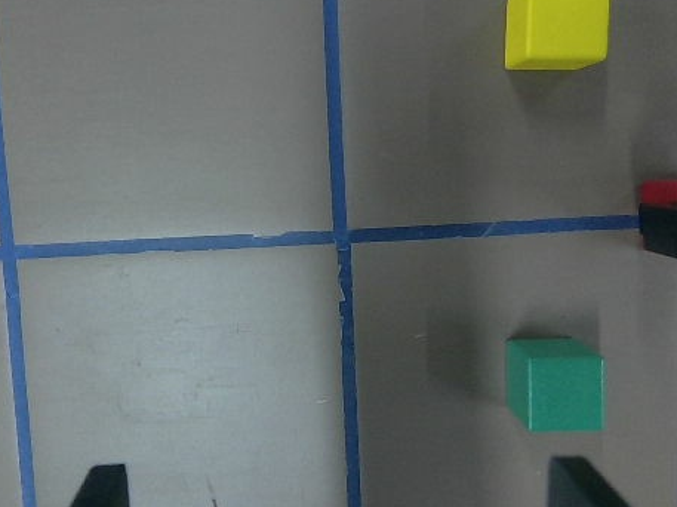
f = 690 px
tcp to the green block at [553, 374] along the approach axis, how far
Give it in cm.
~27.5 cm

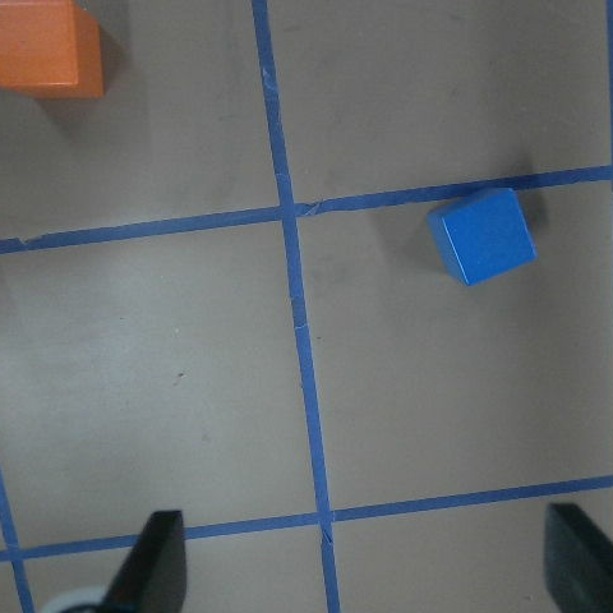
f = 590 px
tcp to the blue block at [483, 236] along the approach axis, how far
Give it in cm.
~22.9 cm

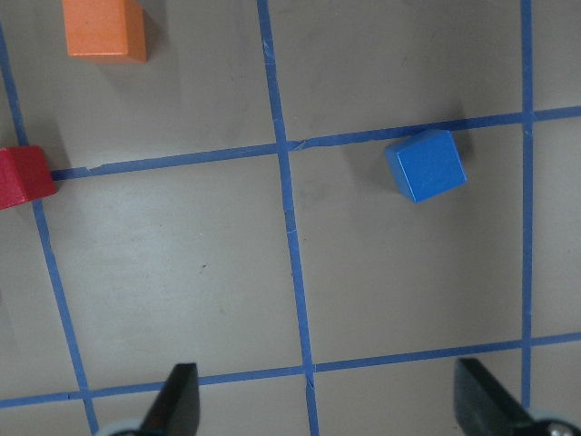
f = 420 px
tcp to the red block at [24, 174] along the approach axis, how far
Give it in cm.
~21.8 cm

